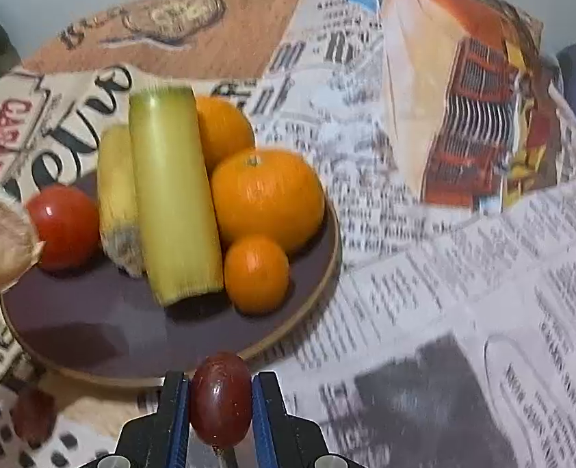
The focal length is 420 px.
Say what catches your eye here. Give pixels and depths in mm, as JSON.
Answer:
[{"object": "plate", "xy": [119, 337], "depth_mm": 192}, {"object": "table", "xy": [570, 323], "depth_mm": 185}]

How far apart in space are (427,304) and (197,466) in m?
0.133

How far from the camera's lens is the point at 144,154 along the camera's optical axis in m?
0.198

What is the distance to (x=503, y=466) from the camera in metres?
0.143

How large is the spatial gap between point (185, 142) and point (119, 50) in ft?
1.065

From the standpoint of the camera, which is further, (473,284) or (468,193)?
(468,193)

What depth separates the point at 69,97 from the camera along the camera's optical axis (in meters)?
0.398

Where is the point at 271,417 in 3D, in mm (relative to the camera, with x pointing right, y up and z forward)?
(-3, -43, 94)

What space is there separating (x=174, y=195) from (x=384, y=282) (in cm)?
11.4

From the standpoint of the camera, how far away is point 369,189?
26.5cm

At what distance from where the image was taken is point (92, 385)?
17.9 cm

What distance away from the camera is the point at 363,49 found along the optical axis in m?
0.383

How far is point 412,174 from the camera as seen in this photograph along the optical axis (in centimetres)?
27.4

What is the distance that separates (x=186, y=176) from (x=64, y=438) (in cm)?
13.8

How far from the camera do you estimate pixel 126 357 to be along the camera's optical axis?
17.9cm

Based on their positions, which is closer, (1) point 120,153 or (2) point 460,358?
(2) point 460,358

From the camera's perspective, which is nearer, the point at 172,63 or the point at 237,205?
the point at 237,205

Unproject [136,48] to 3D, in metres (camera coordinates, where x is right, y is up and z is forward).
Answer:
(-0.163, 0.218, 0.432)
